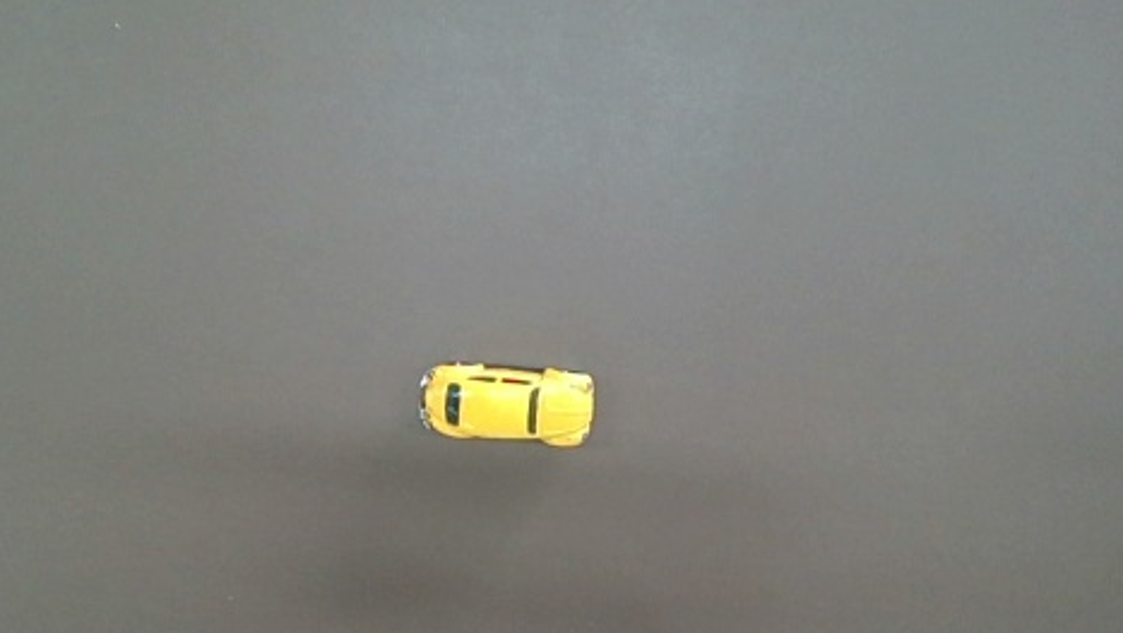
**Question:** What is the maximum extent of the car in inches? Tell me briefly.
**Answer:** Maybe 4.2 in.

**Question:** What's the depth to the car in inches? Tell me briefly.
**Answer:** 22.6 in, roughly.

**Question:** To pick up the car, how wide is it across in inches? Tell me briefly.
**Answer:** About 1.8 in across.

